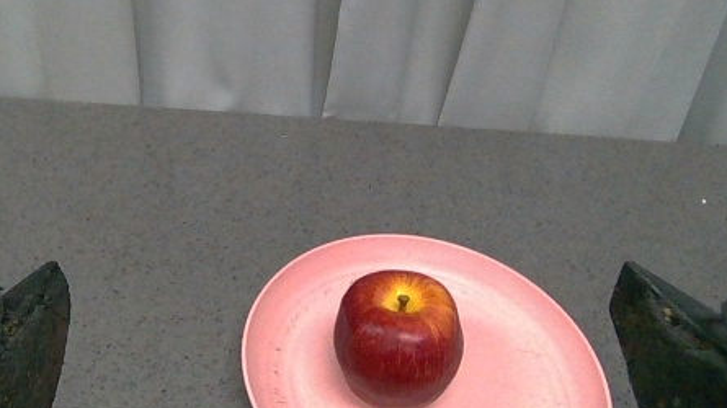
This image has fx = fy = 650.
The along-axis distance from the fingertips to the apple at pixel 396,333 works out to 19 cm.
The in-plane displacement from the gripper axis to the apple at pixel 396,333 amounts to 6 cm right and 19 cm down.
